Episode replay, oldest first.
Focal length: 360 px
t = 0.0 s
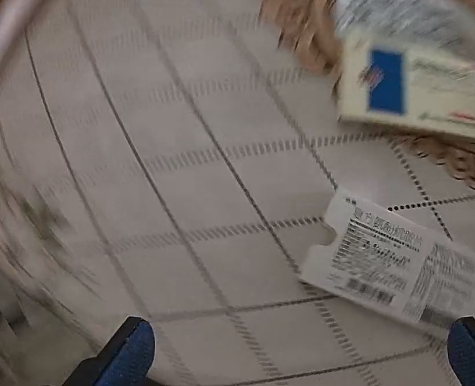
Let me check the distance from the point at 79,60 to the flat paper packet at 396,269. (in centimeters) 28.6
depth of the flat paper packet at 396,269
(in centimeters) 21.1
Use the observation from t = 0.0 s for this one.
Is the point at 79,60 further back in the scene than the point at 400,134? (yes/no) Yes.
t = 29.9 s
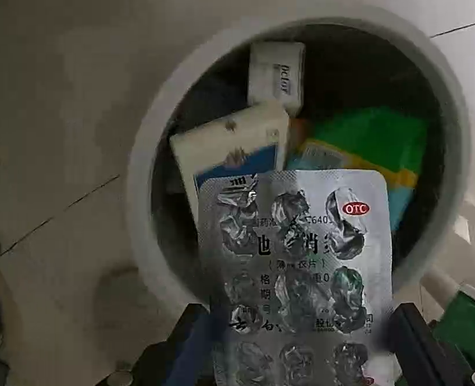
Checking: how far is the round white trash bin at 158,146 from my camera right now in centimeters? 18.5
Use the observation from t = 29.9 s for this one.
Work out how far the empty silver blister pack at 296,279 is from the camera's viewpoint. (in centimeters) 11.8
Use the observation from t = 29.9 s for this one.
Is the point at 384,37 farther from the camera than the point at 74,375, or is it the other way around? point at 74,375
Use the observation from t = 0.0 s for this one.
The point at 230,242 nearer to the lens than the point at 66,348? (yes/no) Yes.
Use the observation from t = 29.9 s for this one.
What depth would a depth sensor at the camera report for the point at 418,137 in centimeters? 23.5
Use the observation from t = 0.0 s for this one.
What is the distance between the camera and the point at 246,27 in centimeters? 24.7
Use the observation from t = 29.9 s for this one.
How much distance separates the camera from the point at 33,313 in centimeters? 48.2
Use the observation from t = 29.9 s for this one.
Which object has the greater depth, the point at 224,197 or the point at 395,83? point at 395,83
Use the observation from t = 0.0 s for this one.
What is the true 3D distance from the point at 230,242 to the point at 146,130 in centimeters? 9.7
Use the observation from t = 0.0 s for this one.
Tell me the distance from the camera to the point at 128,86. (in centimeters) 25.0
